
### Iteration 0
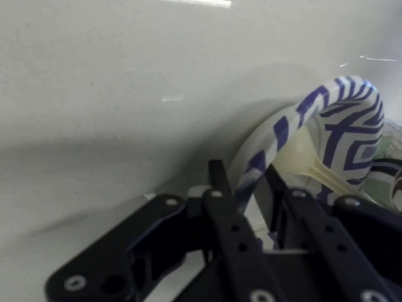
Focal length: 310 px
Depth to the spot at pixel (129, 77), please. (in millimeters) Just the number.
127
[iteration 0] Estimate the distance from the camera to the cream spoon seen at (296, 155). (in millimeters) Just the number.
200

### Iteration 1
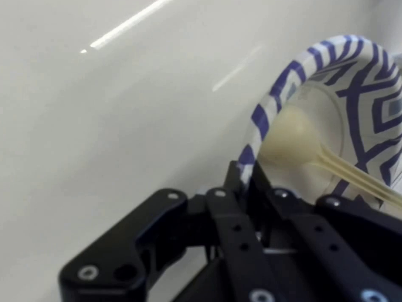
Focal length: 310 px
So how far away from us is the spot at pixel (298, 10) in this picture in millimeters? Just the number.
294
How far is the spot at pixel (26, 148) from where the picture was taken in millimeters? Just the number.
185
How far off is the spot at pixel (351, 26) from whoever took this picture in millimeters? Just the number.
344
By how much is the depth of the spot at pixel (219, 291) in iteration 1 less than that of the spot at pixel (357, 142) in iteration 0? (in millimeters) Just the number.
146
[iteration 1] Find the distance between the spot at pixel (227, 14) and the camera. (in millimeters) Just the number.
249

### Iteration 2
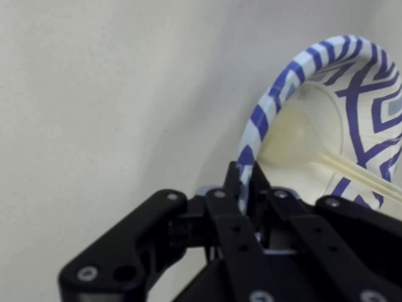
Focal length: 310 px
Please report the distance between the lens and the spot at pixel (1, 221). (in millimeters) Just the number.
161
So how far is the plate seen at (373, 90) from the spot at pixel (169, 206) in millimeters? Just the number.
155
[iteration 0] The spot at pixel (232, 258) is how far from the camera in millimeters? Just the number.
83
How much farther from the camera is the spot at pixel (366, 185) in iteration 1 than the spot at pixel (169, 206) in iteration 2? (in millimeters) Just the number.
86

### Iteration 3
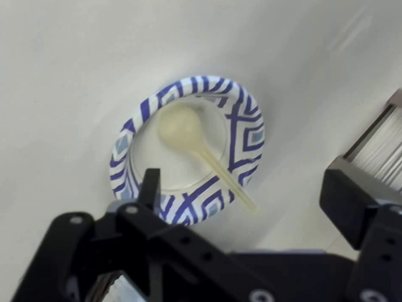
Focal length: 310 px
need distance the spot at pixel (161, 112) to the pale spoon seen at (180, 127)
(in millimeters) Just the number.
22
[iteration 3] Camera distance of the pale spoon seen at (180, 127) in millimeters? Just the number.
286
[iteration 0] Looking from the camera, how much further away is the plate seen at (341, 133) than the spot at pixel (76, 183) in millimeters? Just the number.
96
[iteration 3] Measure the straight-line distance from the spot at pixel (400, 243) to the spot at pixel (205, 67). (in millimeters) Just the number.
219
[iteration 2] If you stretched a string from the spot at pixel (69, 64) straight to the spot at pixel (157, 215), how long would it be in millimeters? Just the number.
88
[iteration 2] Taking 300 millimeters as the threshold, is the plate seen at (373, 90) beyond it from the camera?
No.
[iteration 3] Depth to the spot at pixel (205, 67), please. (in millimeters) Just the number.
281
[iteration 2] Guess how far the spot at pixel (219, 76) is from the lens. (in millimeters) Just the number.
194
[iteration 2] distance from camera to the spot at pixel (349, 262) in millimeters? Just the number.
83
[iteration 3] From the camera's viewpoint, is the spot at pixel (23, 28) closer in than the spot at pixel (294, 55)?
Yes.
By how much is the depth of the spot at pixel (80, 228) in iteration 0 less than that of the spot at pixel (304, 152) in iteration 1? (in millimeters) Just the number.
42
